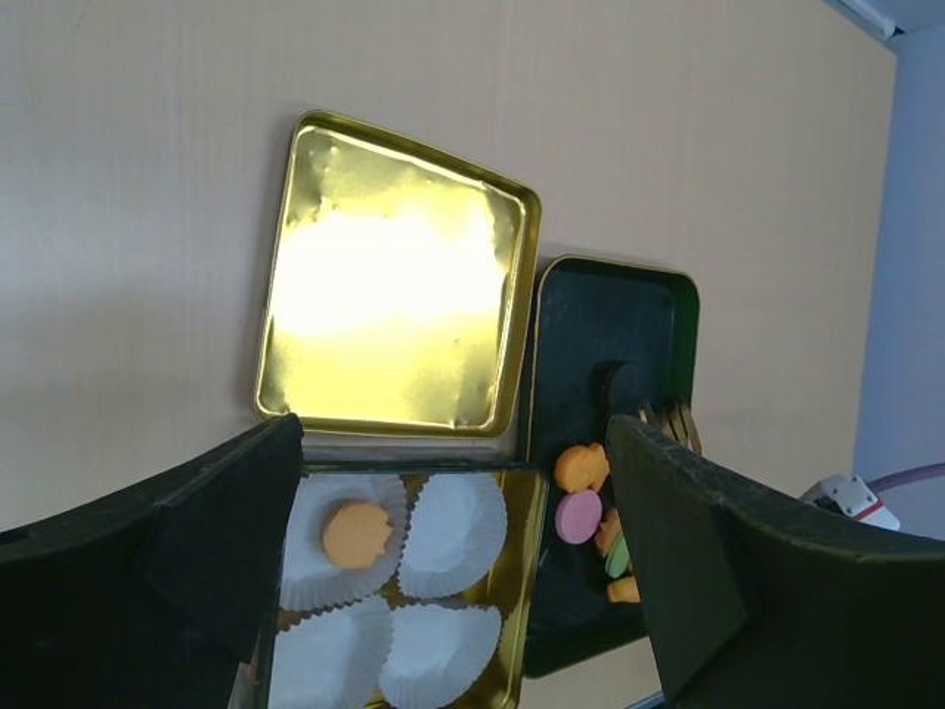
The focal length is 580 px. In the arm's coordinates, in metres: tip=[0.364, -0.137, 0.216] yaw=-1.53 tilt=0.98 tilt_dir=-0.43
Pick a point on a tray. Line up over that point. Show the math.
Tray: pixel (394, 325)
Going straight down, the gripper lands at: (262, 376)
Gap right in the picture ≈ 0.081 m
Gap up in the picture ≈ 0.027 m
Picture right, in the arm's axes = (cos(yaw), sin(yaw)) = (cos(-1.53), sin(-1.53)) = (0.041, -0.999)
Picture up, in the arm's axes = (-sin(yaw), cos(yaw)) = (0.999, 0.041)
Move = gap right × picture right + gap up × picture up = 0.081 × (0.041, -0.999) + 0.027 × (0.999, 0.041) = (0.030, -0.080) m
New position = tip + move = (0.364, -0.137) + (0.030, -0.080) = (0.394, -0.217) m
Length of the move = √(0.030² + (-0.080)²) = 0.085 m
Already lined up (within 0.02 m)? 0.085 ≥ 0.02, so no
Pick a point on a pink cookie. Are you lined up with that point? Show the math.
Pink cookie: pixel (579, 513)
Going straight down, the gripper lands at: (262, 376)
Gap right in the picture ≈ 0.234 m
Gap up in the picture ≈ -0.121 m
Picture right, in the arm's axes = (cos(yaw), sin(yaw)) = (cos(-1.53), sin(-1.53)) = (0.041, -0.999)
Picture up, in the arm's axes = (-sin(yaw), cos(yaw)) = (0.999, 0.041)
Move = gap right × picture right + gap up × picture up = 0.234 × (0.041, -0.999) + (-0.121) × (0.999, 0.041) = (-0.111, -0.239) m
New position = tip + move = (0.364, -0.137) + (-0.111, -0.239) = (0.253, -0.376) m
Length of the move = √((-0.111)² + (-0.239)²) = 0.264 m
Lined up (within 0.02 m)? 0.264 ≥ 0.02, so no
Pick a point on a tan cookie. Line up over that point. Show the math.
Tan cookie: pixel (356, 532)
Going straight down, the gripper lands at: (262, 376)
Gap right in the picture ≈ 0.046 m
Gap up in the picture ≈ -0.094 m
Picture right, in the arm's axes = (cos(yaw), sin(yaw)) = (cos(-1.53), sin(-1.53)) = (0.041, -0.999)
Picture up, in the arm's axes = (-sin(yaw), cos(yaw)) = (0.999, 0.041)
Move = gap right × picture right + gap up × picture up = 0.046 × (0.041, -0.999) + (-0.094) × (0.999, 0.041) = (-0.092, -0.050) m
New position = tip + move = (0.364, -0.137) + (-0.092, -0.050) = (0.272, -0.187) m
Length of the move = √((-0.092)² + (-0.050)²) = 0.105 m
Already lined up (within 0.02 m)? 0.105 ≥ 0.02, so no
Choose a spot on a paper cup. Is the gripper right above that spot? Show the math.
Paper cup: pixel (458, 520)
Going straight down, the gripper lands at: (262, 376)
Gap right in the picture ≈ 0.121 m
Gap up in the picture ≈ -0.103 m
Picture right, in the arm's axes = (cos(yaw), sin(yaw)) = (cos(-1.53), sin(-1.53)) = (0.041, -0.999)
Picture up, in the arm's axes = (-sin(yaw), cos(yaw)) = (0.999, 0.041)
Move = gap right × picture right + gap up × picture up = 0.121 × (0.041, -0.999) + (-0.103) × (0.999, 0.041) = (-0.098, -0.125) m
New position = tip + move = (0.364, -0.137) + (-0.098, -0.125) = (0.266, -0.262) m
Length of the move = √((-0.098)² + (-0.125)²) = 0.159 m
Lined up (within 0.02 m)? 0.159 ≥ 0.02, so no
